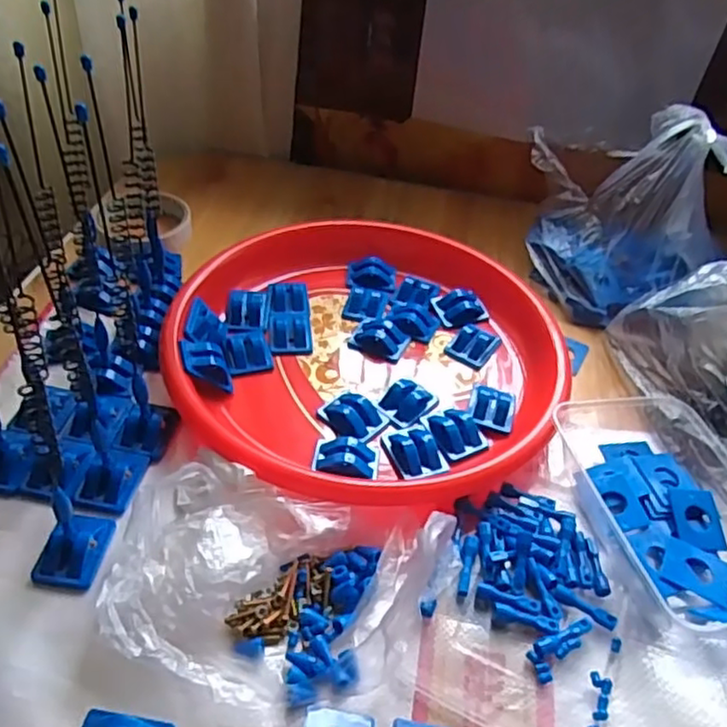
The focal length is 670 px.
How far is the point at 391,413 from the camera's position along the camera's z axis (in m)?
0.487

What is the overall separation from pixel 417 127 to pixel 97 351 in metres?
0.441

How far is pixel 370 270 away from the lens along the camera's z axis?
0.604 meters

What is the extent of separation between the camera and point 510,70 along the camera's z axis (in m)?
0.736

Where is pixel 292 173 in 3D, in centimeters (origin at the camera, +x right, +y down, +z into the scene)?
(-8.0, -21.4, 76.0)

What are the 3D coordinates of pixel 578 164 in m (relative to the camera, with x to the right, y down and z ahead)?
(0.208, -0.193, 0.651)

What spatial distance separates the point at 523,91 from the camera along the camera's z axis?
742 millimetres

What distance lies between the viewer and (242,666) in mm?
350

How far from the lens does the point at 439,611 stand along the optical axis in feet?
1.286

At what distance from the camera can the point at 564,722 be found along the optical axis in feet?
1.147

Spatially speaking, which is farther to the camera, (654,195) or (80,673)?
(654,195)

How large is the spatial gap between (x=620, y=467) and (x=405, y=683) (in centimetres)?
21.3

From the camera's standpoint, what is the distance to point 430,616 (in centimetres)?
37.6

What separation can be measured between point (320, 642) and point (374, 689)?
0.120 ft

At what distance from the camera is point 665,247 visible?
0.569 metres

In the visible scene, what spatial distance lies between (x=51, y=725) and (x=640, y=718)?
0.297 meters

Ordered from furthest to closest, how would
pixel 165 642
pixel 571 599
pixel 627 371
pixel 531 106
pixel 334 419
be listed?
pixel 531 106 > pixel 627 371 > pixel 334 419 > pixel 571 599 > pixel 165 642

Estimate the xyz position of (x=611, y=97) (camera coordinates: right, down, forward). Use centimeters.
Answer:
(25.4, -27.2, 69.0)

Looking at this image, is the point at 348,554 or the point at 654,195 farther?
the point at 654,195

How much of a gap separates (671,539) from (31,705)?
375 mm

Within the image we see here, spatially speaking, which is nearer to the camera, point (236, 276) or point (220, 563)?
point (220, 563)

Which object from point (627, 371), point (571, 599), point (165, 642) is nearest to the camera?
point (165, 642)

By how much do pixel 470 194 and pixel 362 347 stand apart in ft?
1.007
